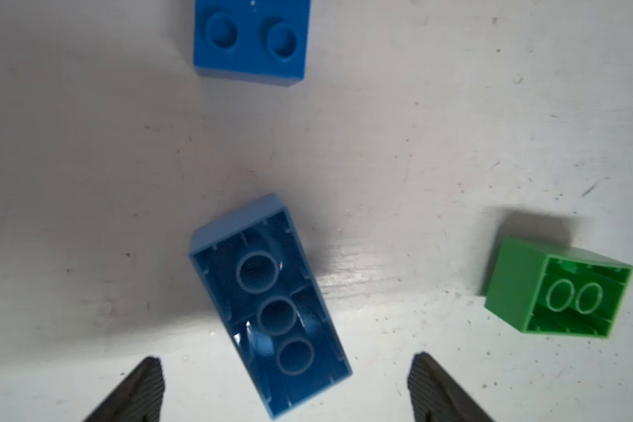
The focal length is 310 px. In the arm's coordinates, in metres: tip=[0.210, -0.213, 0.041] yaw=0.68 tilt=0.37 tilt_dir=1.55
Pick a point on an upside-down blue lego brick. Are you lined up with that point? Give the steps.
Upside-down blue lego brick: at (268, 304)
Going straight down, the gripper lands at: (275, 345)
Error right in the picture ≈ -0.001 m
Error up in the picture ≈ 0.012 m
Picture right, in the arm's axes = (cos(yaw), sin(yaw)) = (cos(0.68), sin(0.68)) = (0.778, 0.629)
Picture up, in the arm's axes = (-sin(yaw), cos(yaw)) = (-0.629, 0.778)
Move = error right × picture right + error up × picture up = -0.001 × (0.778, 0.629) + 0.012 × (-0.629, 0.778) = (-0.008, 0.009) m
New position = tip + move = (0.210, -0.213) + (-0.008, 0.009) = (0.202, -0.204) m
Length of the move = √((-0.008)² + 0.009²) = 0.012 m
Lined up (within 0.02 m)? 0.012 < 0.02, so yes
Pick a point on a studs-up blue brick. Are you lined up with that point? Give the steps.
Studs-up blue brick: at (252, 2)
Going straight down, the gripper lands at: (275, 345)
Error right in the picture ≈ -0.004 m
Error up in the picture ≈ 0.100 m
Picture right, in the arm's axes = (cos(yaw), sin(yaw)) = (cos(0.68), sin(0.68)) = (0.778, 0.629)
Picture up, in the arm's axes = (-sin(yaw), cos(yaw)) = (-0.629, 0.778)
Move = error right × picture right + error up × picture up = -0.004 × (0.778, 0.629) + 0.100 × (-0.629, 0.778) = (-0.066, 0.075) m
New position = tip + move = (0.210, -0.213) + (-0.066, 0.075) = (0.144, -0.138) m
Length of the move = √((-0.066)² + 0.075²) = 0.100 m
Lined up (within 0.02 m)? 0.100 ≥ 0.02, so no
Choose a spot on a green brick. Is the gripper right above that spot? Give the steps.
Green brick: at (551, 290)
Going straight down, the gripper lands at: (275, 345)
Error right in the picture ≈ 0.113 m
Error up in the picture ≈ 0.006 m
Picture right, in the arm's axes = (cos(yaw), sin(yaw)) = (cos(0.68), sin(0.68)) = (0.778, 0.629)
Picture up, in the arm's axes = (-sin(yaw), cos(yaw)) = (-0.629, 0.778)
Move = error right × picture right + error up × picture up = 0.113 × (0.778, 0.629) + 0.006 × (-0.629, 0.778) = (0.084, 0.076) m
New position = tip + move = (0.210, -0.213) + (0.084, 0.076) = (0.294, -0.137) m
Length of the move = √(0.084² + 0.076²) = 0.113 m
Lined up (within 0.02 m)? 0.113 ≥ 0.02, so no
